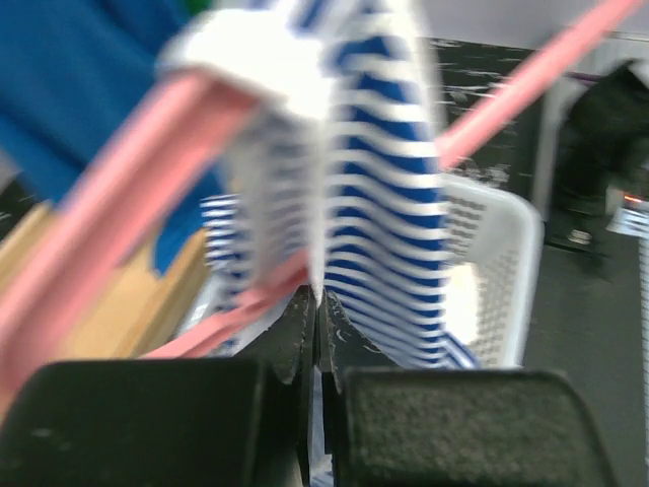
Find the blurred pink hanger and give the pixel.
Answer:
(122, 172)

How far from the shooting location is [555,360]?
1.294 ft

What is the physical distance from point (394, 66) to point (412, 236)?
5.2 cm

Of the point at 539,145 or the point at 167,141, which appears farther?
the point at 539,145

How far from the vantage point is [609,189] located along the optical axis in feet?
1.501

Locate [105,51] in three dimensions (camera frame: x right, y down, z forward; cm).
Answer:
(-15.0, -13.3, 26.6)

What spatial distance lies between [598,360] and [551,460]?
0.452m

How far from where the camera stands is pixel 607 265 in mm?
435

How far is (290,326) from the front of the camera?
0.102 m

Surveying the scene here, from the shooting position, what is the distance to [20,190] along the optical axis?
0.588 meters

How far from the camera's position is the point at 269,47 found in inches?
2.82

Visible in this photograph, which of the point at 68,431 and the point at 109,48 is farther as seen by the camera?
the point at 109,48

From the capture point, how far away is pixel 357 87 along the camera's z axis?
3.88 inches

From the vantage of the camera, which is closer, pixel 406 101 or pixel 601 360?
pixel 406 101

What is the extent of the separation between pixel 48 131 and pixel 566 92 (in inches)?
25.78

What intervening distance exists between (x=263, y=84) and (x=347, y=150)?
0.149 ft

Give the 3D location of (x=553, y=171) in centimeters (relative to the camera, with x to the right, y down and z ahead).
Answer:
(28.7, -9.5, 49.5)

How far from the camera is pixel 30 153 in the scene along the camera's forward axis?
0.409 m
